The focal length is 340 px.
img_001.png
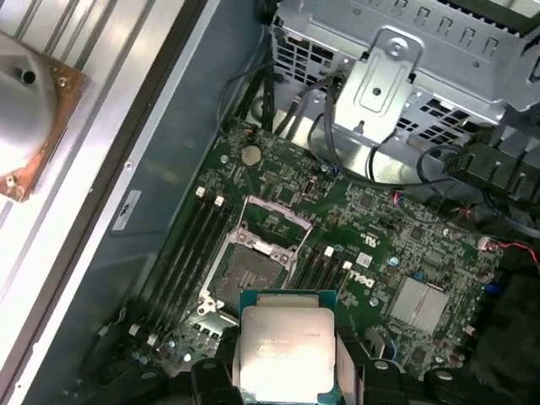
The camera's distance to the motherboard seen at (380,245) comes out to 0.329 m.
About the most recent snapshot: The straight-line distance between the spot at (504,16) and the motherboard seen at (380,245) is 0.210 m.
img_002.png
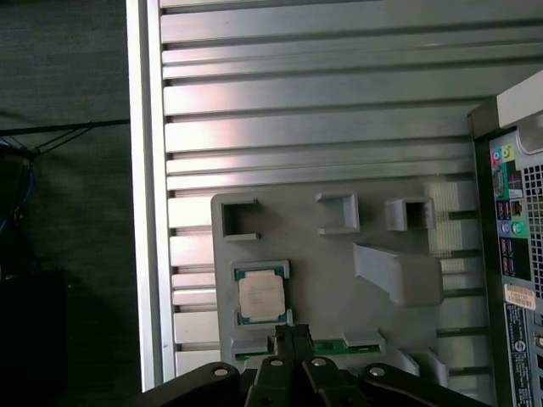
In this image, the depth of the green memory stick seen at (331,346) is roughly 0.324 m.
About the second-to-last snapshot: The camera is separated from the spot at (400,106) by 0.254 m.
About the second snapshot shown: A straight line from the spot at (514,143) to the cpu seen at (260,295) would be 0.269 m long.
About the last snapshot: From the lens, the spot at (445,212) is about 0.345 m away.
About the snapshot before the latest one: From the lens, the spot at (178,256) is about 0.333 m away.
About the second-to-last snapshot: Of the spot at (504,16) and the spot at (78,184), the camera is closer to the spot at (504,16).
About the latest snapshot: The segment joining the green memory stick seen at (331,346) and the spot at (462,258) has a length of 0.162 m.
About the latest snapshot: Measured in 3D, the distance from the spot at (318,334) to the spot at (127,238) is 1.022 m.
